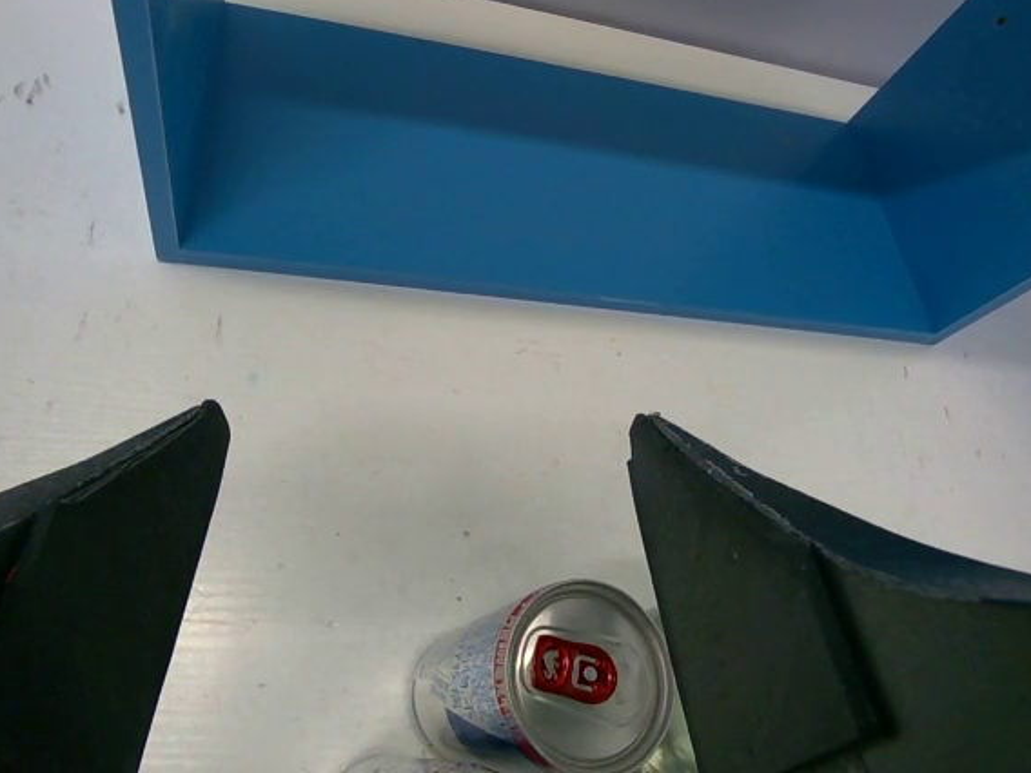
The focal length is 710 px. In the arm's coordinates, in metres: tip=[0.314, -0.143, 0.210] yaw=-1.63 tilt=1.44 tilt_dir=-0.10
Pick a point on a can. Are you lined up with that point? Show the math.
Can: pixel (558, 681)
Where the gripper would land if lowered vertically: (315, 609)
Gap right in the picture: about 0.055 m
Gap up in the picture: about -0.040 m
Picture right, in the arm's axes = (cos(yaw), sin(yaw)) = (cos(-1.63), sin(-1.63)) = (-0.059, -0.998)
Picture up, in the arm's axes = (-sin(yaw), cos(yaw)) = (0.998, -0.059)
Move = gap right * picture right + gap up * picture up = 0.055 * (-0.059, -0.998) + (-0.040) * (0.998, -0.059) = (-0.043, -0.053) m
Goal = tip + move = (0.314, -0.143) + (-0.043, -0.053) = (0.271, -0.196) m
Length of the move = sqrt((-0.043)^2 + (-0.053)^2) = 0.068 m
Lined up (within 0.02 m)? 0.068 >= 0.02, so no
